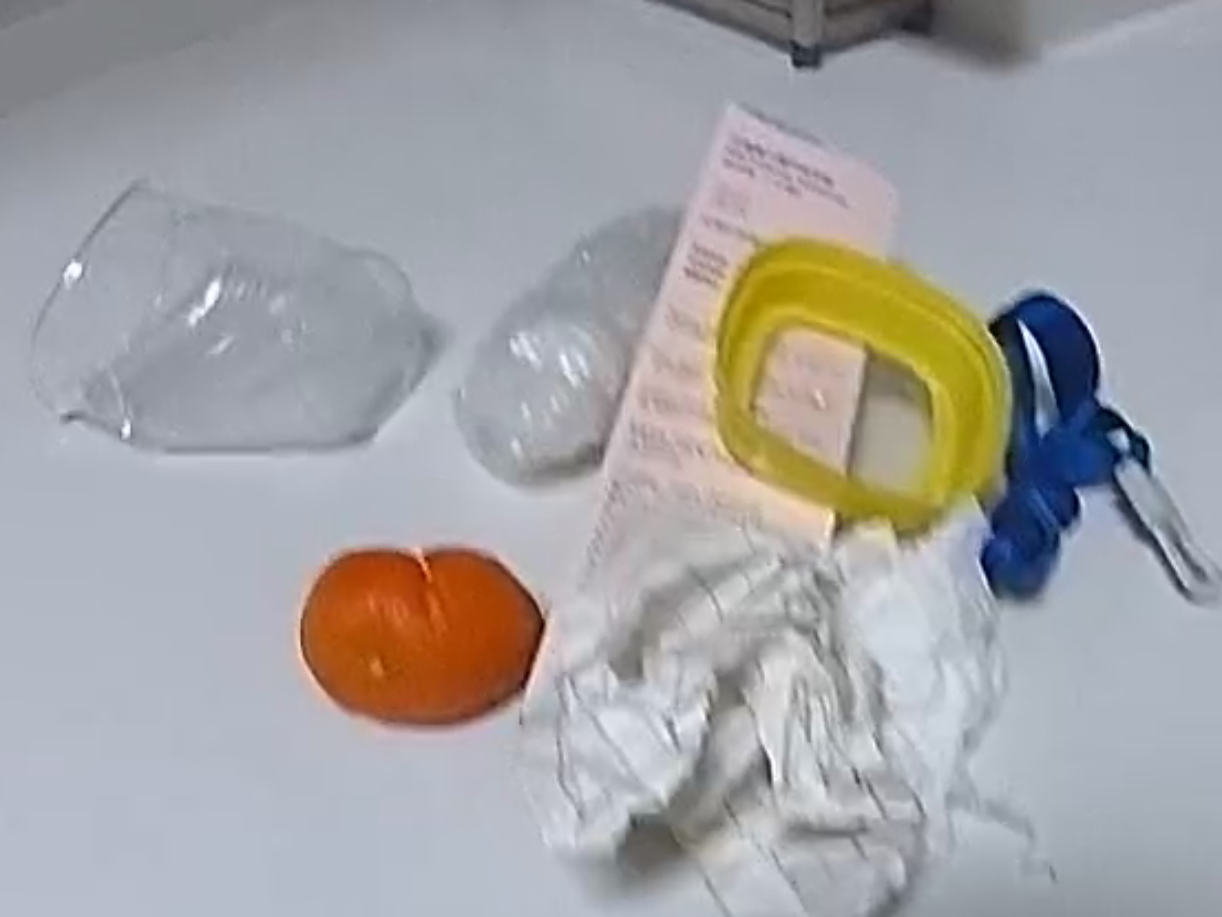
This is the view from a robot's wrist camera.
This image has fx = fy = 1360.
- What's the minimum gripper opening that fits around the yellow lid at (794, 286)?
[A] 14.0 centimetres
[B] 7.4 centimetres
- B
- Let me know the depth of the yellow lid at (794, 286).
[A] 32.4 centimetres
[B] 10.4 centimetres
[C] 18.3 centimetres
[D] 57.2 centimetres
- A
